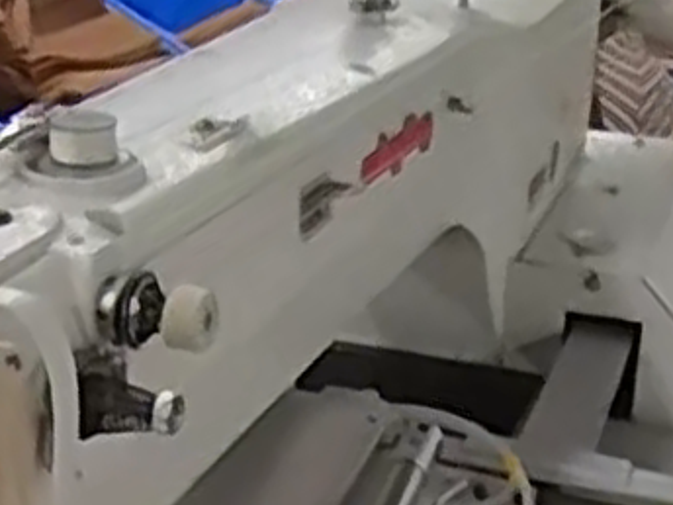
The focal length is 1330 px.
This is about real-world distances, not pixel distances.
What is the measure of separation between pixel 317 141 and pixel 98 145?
13.3 centimetres

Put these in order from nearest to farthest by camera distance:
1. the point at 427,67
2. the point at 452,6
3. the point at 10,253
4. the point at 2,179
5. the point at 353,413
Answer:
the point at 10,253 < the point at 2,179 < the point at 353,413 < the point at 427,67 < the point at 452,6

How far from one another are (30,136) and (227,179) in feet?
0.258

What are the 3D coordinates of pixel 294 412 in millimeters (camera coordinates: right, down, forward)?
(-19, 73, 613)

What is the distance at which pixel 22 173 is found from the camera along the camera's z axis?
0.456 metres

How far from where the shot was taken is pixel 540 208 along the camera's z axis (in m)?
0.933

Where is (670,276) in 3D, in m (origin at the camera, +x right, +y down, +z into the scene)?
(0.228, 0.017, 0.907)

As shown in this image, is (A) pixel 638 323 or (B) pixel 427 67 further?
(A) pixel 638 323

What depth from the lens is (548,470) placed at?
0.673 m

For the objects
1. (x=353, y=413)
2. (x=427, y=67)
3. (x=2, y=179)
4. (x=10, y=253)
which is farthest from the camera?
(x=427, y=67)

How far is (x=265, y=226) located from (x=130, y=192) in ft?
0.254

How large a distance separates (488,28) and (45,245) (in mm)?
473

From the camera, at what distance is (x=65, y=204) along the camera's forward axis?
43.4 cm

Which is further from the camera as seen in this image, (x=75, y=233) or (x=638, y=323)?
(x=638, y=323)

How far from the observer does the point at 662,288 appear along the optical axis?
0.880 m

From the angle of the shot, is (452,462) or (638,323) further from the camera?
(638,323)

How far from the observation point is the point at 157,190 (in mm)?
464

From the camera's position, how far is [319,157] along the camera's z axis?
1.855 ft

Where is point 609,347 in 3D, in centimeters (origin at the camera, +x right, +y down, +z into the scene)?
(17.3, 6.0, 84.1)

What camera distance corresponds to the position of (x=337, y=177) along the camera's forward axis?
57.3 cm

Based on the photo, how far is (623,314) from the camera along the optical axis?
0.874 metres

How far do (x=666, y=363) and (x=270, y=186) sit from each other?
0.429 m
